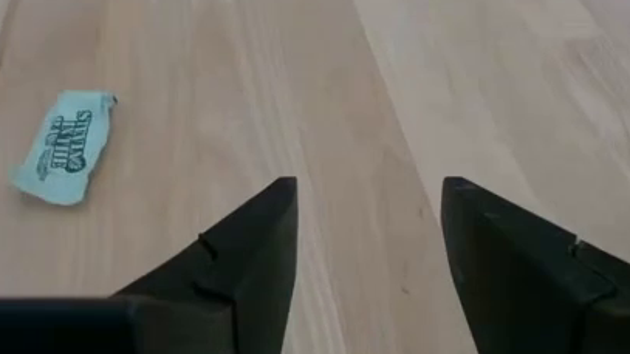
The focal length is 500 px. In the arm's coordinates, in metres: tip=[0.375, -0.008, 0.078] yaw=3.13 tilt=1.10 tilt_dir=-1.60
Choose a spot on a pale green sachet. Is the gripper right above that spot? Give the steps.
Pale green sachet: at (50, 177)
Where the gripper would land: (342, 335)
Error right in the picture ≈ -0.119 m
Error up in the picture ≈ 0.058 m
Picture right, in the arm's axes = (cos(yaw), sin(yaw)) = (cos(3.13), sin(3.13)) = (-1.000, 0.012)
Picture up, in the arm's axes = (-sin(yaw), cos(yaw)) = (-0.012, -1.000)
Move = error right × picture right + error up × picture up = -0.119 × (-1.000, 0.012) + 0.058 × (-0.012, -1.000) = (0.118, -0.059) m
New position = tip + move = (0.375, -0.008) + (0.118, -0.059) = (0.493, -0.067) m
Distance to move = √(0.118² + (-0.059)²) = 0.132 m
Lined up (within 0.02 m)? 0.132 ≥ 0.02, so no
